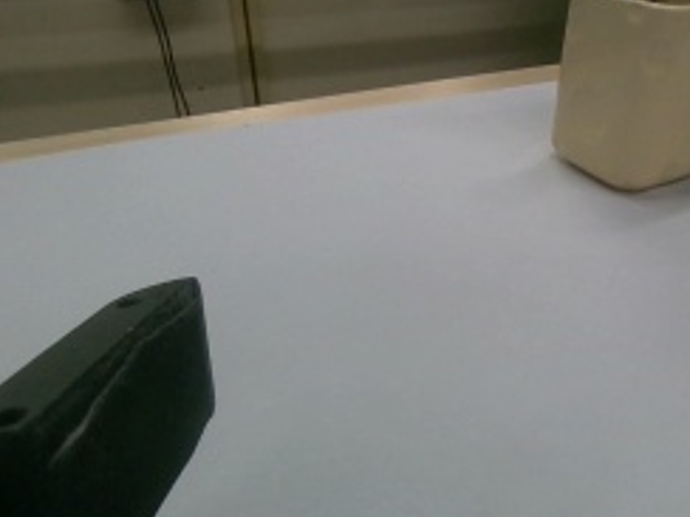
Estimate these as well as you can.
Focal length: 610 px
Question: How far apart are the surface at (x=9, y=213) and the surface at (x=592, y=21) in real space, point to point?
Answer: Around 33.1 cm, point to point.

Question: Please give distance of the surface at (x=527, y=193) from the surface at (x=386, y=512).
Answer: Around 22.3 cm, point to point.

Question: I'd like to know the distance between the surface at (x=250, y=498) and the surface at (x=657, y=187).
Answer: Just about 29.2 cm.

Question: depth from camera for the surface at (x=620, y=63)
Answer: Looks like 31.3 cm.

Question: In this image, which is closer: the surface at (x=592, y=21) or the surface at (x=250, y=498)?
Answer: The surface at (x=250, y=498), it seems.

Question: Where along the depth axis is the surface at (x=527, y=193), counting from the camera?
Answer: I'd say 35.0 cm.

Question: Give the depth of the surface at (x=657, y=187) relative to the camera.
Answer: Depth: 34.9 cm.

